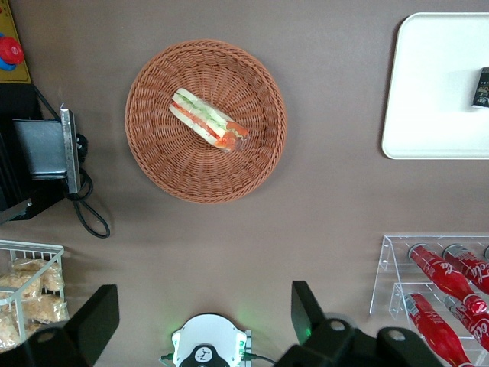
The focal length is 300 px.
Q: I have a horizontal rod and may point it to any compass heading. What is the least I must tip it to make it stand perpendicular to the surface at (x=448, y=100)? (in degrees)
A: approx. 90 degrees
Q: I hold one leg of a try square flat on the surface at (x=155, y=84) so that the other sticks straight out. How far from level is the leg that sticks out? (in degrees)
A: approx. 38 degrees
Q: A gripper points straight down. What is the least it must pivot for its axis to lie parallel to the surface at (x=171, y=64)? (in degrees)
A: approx. 36 degrees
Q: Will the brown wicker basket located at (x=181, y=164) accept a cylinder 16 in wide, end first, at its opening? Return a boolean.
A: false
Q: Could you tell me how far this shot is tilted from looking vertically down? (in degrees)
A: approx. 18 degrees
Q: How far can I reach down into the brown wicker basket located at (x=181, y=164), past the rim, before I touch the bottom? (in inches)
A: approx. 2 in
